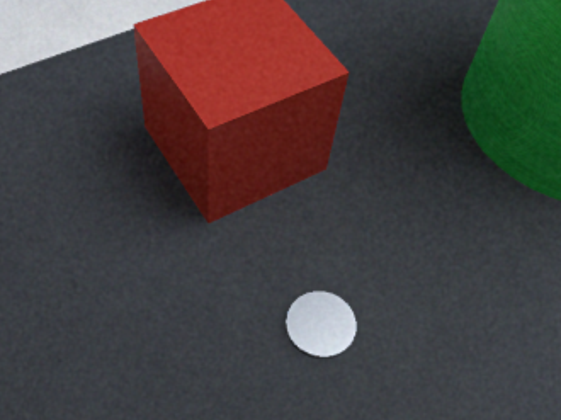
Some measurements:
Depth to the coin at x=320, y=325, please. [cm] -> 19.6
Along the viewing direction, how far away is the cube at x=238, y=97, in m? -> 0.184
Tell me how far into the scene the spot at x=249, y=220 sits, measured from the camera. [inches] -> 8.5
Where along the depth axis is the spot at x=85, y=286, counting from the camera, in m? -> 0.199
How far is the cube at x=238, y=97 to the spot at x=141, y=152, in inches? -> 2.3
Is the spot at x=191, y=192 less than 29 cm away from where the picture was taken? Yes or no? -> Yes.
